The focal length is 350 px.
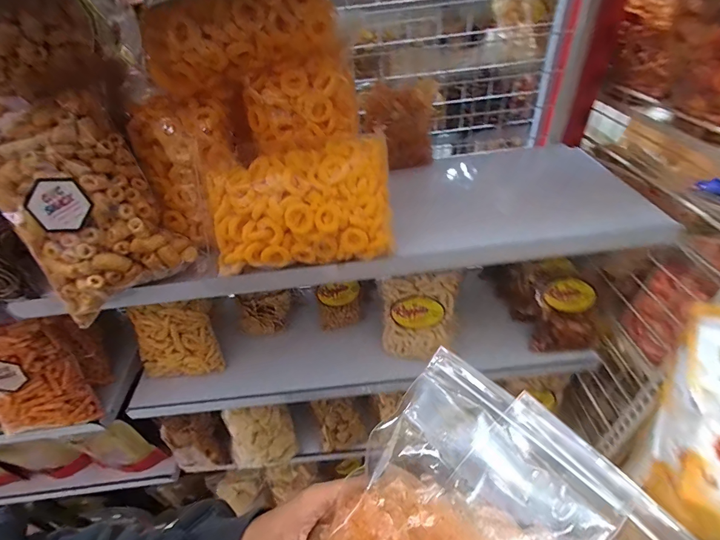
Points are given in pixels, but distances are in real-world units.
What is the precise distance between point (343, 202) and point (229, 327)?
1.620ft

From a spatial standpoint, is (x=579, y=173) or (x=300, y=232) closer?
(x=300, y=232)

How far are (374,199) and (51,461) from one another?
41.16 inches

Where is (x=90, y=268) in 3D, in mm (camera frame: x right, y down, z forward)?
(-300, -2, 396)

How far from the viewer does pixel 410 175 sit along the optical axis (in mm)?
868

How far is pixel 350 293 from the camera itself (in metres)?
0.744

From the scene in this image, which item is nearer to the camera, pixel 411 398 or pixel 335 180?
pixel 411 398

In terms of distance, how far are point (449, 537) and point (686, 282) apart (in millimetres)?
551

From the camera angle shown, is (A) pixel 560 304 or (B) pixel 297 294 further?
(B) pixel 297 294

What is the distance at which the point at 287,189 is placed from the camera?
409 millimetres

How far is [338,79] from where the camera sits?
436mm

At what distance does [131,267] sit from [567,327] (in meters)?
0.708

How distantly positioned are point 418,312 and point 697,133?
0.462 meters

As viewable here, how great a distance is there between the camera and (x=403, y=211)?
92.3cm

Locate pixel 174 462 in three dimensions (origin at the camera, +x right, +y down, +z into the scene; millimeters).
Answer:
(-465, 482, 890)

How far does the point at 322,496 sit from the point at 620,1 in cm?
75.0

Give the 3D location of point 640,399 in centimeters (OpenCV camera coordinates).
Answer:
(46.3, 21.3, 58.5)

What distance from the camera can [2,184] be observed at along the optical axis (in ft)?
1.222

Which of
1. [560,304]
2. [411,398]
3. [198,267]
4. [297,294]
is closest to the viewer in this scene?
[411,398]

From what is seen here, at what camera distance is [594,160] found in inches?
25.23

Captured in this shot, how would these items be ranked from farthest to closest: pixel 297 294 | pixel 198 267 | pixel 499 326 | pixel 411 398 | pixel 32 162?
pixel 297 294 > pixel 499 326 > pixel 198 267 > pixel 32 162 > pixel 411 398

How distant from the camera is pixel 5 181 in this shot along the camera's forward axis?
1.207 ft

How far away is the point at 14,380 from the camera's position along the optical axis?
23.61 inches
